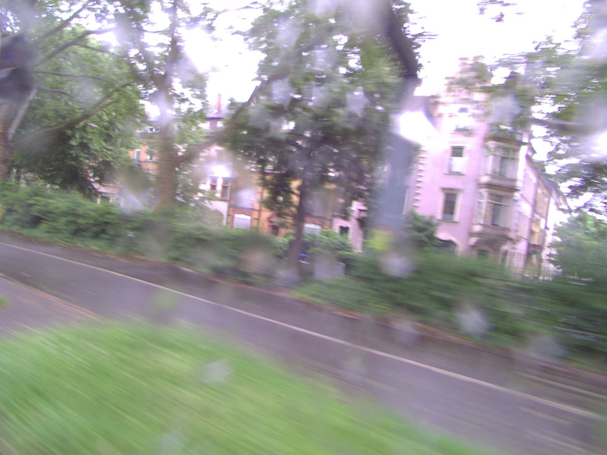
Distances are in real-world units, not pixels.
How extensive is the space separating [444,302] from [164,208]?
7474 mm

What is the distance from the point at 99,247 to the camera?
34.3 ft

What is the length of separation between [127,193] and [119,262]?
44434 mm

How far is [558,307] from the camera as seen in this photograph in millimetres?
5325

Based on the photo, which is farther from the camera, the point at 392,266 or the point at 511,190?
the point at 511,190

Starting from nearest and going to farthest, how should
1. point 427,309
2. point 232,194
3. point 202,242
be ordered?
point 427,309
point 202,242
point 232,194

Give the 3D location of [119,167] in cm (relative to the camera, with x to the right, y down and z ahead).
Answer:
(-1567, -487, 3162)

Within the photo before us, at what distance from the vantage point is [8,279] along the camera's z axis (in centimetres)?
595

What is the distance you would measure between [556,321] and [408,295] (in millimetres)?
1992

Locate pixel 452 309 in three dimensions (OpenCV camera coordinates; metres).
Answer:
(2.40, 1.27, 6.05)

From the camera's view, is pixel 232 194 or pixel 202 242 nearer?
pixel 202 242

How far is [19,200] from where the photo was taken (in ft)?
42.9

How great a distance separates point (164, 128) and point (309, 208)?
15.0 m

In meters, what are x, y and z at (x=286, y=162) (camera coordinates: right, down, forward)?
(-0.90, -3.36, 20.30)

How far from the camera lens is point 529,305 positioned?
6.32 meters

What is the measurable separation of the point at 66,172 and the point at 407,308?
33.0 metres

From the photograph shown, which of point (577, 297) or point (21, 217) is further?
point (21, 217)

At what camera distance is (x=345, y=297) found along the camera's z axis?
6.60m

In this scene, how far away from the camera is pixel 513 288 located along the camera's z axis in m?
5.49

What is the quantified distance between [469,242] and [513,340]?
2576 centimetres

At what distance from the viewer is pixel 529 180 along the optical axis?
120ft

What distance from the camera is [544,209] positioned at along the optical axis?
47.3 meters

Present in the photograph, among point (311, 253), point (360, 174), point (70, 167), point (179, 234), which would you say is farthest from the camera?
point (70, 167)
